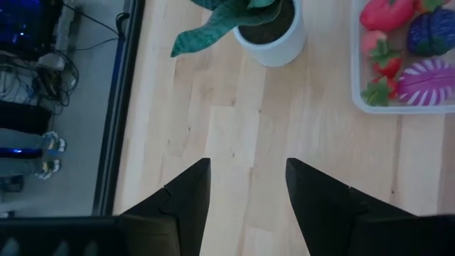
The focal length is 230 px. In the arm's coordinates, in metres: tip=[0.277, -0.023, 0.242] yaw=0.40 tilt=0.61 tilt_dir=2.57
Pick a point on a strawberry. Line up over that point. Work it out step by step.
Strawberry: at (381, 92)
Spot straight below the gripper: (300, 165)
Error right in the picture ≈ 0.105 m
Error up in the picture ≈ 0.092 m
Picture right, in the arm's axes = (cos(yaw), sin(yaw)) = (cos(0.40), sin(0.40)) = (0.921, 0.389)
Picture up, in the arm's axes = (-sin(yaw), cos(yaw)) = (-0.389, 0.921)
Move = error right × picture right + error up × picture up = 0.105 × (0.921, 0.389) + 0.092 × (-0.389, 0.921) = (0.061, 0.126) m
New position = tip + move = (0.277, -0.023) + (0.061, 0.126) = (0.338, 0.103) m
Length of the move = √(0.061² + 0.126²) = 0.140 m
Lined up already (within 0.02 m)? 0.140 ≥ 0.02, so no
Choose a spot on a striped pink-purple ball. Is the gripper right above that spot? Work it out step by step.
Striped pink-purple ball: at (427, 79)
Spot straight below the gripper: (300, 165)
Error right in the picture ≈ 0.147 m
Error up in the picture ≈ 0.096 m
Picture right, in the arm's axes = (cos(yaw), sin(yaw)) = (cos(0.40), sin(0.40)) = (0.921, 0.389)
Picture up, in the arm's axes = (-sin(yaw), cos(yaw)) = (-0.389, 0.921)
Move = error right × picture right + error up × picture up = 0.147 × (0.921, 0.389) + 0.096 × (-0.389, 0.921) = (0.098, 0.146) m
New position = tip + move = (0.277, -0.023) + (0.098, 0.146) = (0.375, 0.123) m
Length of the move = √(0.098² + 0.146²) = 0.176 m
Lined up (within 0.02 m)? 0.176 ≥ 0.02, so no
